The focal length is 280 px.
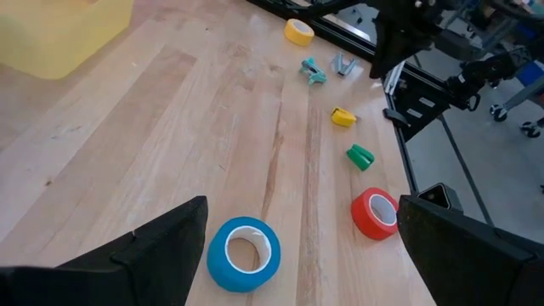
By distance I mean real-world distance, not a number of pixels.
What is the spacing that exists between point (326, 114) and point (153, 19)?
313 millimetres

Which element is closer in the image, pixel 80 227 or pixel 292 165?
pixel 80 227

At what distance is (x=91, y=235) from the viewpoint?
0.22 m

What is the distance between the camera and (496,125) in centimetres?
356.9

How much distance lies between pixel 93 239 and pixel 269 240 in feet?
0.47

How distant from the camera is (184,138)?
1.019ft

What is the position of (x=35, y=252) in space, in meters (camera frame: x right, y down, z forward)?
(-0.172, 0.069, 0.196)

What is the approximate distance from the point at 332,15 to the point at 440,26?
1.472ft

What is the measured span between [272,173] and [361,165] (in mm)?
149

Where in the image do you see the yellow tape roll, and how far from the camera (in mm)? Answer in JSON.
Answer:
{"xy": [298, 31], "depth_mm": 553}

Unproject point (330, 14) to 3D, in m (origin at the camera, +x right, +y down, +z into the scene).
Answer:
(0.143, -0.361, 0.699)

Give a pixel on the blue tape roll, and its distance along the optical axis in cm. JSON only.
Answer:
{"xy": [244, 253], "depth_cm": 25.7}

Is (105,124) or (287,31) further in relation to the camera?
(287,31)

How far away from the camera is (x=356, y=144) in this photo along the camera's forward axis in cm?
44.2

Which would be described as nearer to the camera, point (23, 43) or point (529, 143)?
point (23, 43)

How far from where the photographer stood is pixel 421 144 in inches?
98.00

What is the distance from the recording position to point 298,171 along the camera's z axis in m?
0.35

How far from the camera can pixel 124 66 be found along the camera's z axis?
34.1 cm

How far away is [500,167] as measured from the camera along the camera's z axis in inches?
111.54
